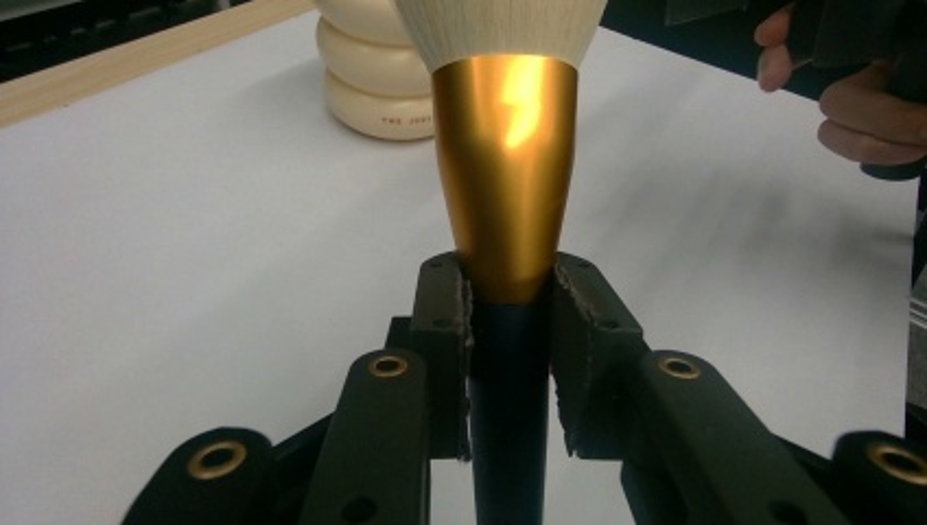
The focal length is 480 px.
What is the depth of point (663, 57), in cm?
42.9
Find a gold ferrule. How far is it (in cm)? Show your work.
Position in the image: (503, 92)
Edges: (505, 55), (505, 302)
Size in pixels = 302 − 55 = 247 px
Real size ≈ 4.1 cm
Distance from the camera = focal length × real size / size in pixels = 480 × 4.1 / 247 = 8.0 cm
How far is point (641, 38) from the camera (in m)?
0.480
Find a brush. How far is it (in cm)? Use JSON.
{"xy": [499, 47], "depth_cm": 7.5}
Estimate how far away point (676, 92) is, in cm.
39.3
